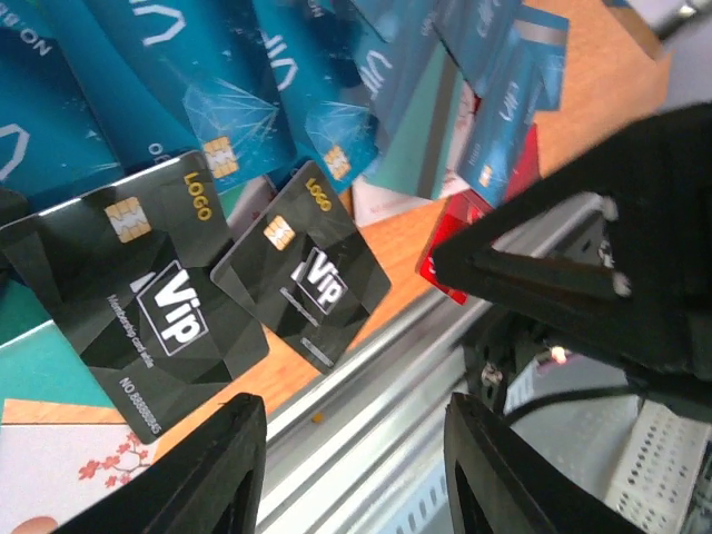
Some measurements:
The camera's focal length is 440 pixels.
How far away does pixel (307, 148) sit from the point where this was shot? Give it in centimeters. It's roughly 15.2 centimeters from the lens.
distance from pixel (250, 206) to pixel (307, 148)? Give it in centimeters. About 2.9 centimeters apart.
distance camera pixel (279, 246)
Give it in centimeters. Close to 15.3 centimeters.
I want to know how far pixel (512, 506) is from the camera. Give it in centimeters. I'd estimate 6.3 centimeters.
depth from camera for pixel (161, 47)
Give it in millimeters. Somewhere near 113 millimeters.
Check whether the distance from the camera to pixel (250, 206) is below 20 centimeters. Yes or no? yes
